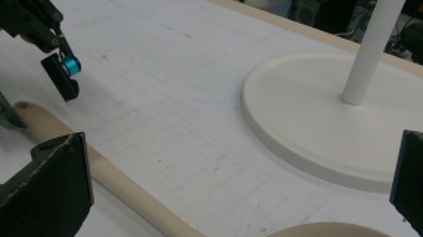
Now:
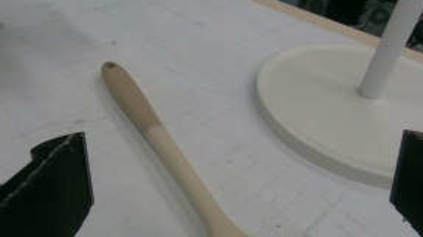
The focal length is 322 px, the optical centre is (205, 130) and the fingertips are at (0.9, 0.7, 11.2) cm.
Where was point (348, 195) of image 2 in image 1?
[331, 198]
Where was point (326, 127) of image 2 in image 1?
[310, 133]
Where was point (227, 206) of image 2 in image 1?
[215, 212]
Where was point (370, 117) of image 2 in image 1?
[352, 122]
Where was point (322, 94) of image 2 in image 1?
[306, 102]
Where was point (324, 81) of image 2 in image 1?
[309, 89]
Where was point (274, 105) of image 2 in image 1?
[260, 113]
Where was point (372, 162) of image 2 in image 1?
[354, 166]
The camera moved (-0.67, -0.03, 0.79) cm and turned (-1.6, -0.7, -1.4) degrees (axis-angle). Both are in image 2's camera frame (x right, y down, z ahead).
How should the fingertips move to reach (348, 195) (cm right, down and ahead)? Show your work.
Same point in image 1: (331, 198)
Lens distortion: small
Corrected for the turn = (331, 198) rotated by (1.6, 0.7, 1.4) degrees = (333, 192)
Disparity in x = 333 − 348 = -15 px
Pixels from centre = 333 − 205 = 128 px
Depth = (focal length × move right − pixels from centre × move ahead) / disparity = (322 × (-0.67) − 128 × 0.79) / (-15) = (-215.74 − 101.12) / (-15) = -316.86 / (-15) = 21.1 cm
Right of the camera = (x − centre x) × depth / focal length = (348 − 205) × 21.1 / 322 = 9.4 cm
Down from the camera = (y − centre y) × depth / focal length = (195 − 130) × 21.1 / 322 = 4.3 cm
Offset = (right, down, depth) − fingertips = (9.4, 4.3, 21.1) − (0.9, 0.7, 11.2) = (8.5, 3.6, 9.9) cm
Between the fingers? no
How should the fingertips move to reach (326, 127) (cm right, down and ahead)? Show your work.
Same point in image 1: (310, 133)
Lens distortion: small
Corrected for the turn = (310, 133) rotated by (1.6, 0.7, 1.4) degrees = (314, 127)
Disparity in x = 314 − 326 = -12 px
Pixels from centre = 314 − 205 = 109 px
Depth = (focal length × move right − pixels from centre × move ahead) / disparity = (322 × (-0.67) − 109 × 0.79) / (-12) = (-215.74 − 86.11) / (-12) = -301.85 / (-12) = 25.2 cm
Right of the camera = (x − centre x) × depth / focal length = (326 − 205) × 25.2 / 322 = 9.5 cm
Down from the camera = (y − centre y) × depth / focal length = (127 − 130) × 25.2 / 322 = -0.2 cm
Offset = (right, down, depth) − fingertips = (9.5, -0.2, 25.2) − (0.9, 0.7, 11.2) = (8.6, -0.9, 14.0) cm
Between the fingers? no
